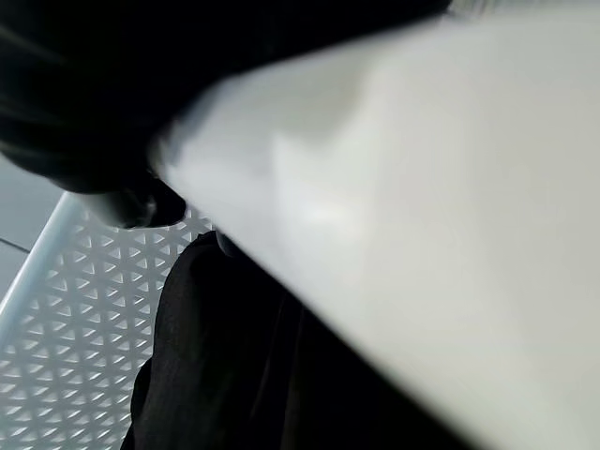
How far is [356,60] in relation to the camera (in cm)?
6.5

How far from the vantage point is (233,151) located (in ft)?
0.239

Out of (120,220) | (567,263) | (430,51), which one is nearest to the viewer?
(567,263)

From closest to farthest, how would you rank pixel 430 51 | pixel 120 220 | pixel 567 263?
1. pixel 567 263
2. pixel 430 51
3. pixel 120 220

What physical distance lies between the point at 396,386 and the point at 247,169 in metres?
0.060

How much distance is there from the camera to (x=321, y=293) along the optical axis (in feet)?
0.247

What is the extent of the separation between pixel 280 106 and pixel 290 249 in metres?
0.034

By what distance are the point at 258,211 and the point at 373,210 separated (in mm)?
29

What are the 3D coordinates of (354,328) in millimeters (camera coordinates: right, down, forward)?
(17, 22, 72)

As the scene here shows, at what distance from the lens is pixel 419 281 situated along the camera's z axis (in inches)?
2.41

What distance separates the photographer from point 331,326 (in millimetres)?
74

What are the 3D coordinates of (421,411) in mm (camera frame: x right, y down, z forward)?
(29, 36, 62)

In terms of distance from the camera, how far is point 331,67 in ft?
0.218

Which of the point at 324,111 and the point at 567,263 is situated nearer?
the point at 567,263

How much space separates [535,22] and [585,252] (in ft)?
0.177

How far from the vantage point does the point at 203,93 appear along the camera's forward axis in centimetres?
6.2

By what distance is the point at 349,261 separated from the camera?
0.068 m

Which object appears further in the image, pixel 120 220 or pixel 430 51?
pixel 120 220

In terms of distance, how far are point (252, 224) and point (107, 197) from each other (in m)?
0.039

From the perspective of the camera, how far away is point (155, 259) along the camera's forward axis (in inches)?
5.75

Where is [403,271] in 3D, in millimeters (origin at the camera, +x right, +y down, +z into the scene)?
(25, 7, 62)

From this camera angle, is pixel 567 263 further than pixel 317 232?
No

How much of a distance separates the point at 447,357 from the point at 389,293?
1.6cm
